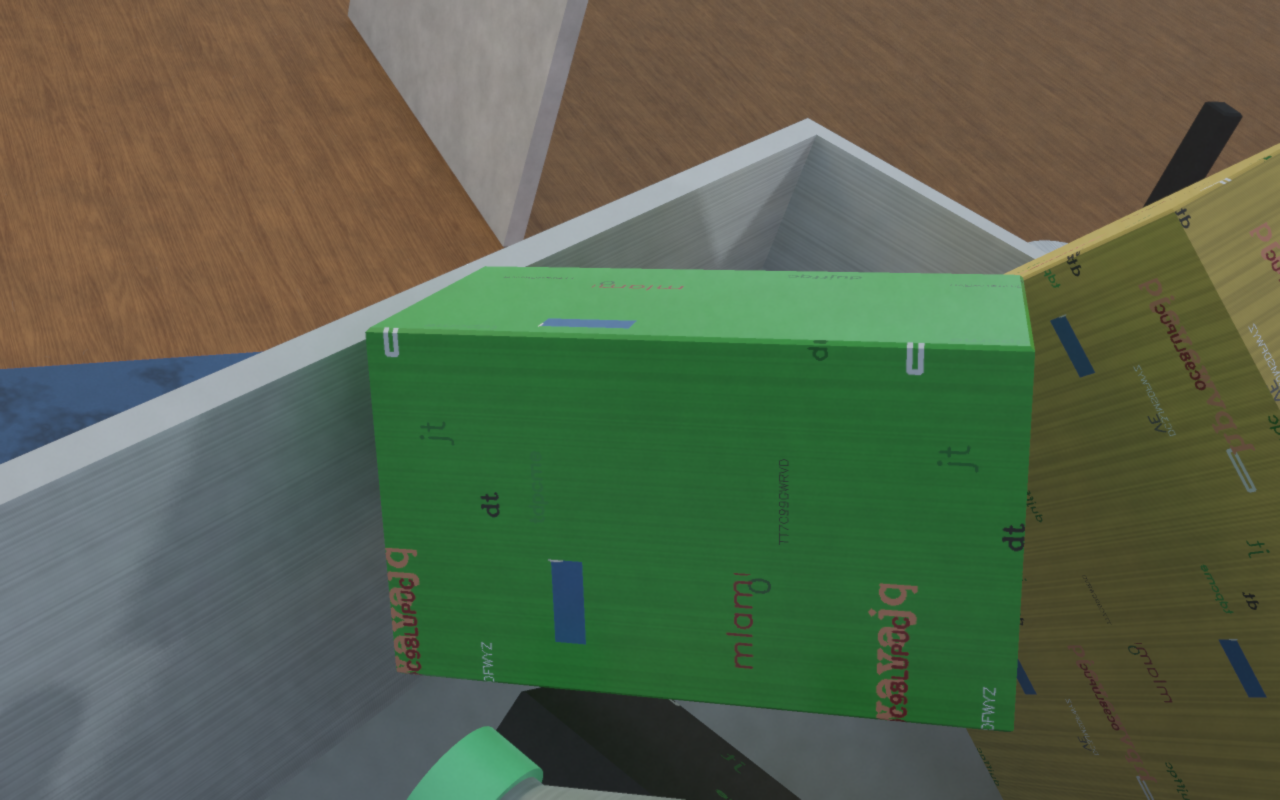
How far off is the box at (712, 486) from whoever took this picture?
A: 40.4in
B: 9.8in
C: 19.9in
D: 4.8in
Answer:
B
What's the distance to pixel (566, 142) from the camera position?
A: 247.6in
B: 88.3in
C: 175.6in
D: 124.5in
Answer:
B
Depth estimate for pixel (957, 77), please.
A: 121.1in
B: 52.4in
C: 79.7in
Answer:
A
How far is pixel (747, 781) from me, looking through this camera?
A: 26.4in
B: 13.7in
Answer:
B
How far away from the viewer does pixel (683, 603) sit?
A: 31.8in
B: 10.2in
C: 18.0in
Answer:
B
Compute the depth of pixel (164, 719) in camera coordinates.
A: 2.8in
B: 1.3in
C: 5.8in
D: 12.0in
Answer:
D
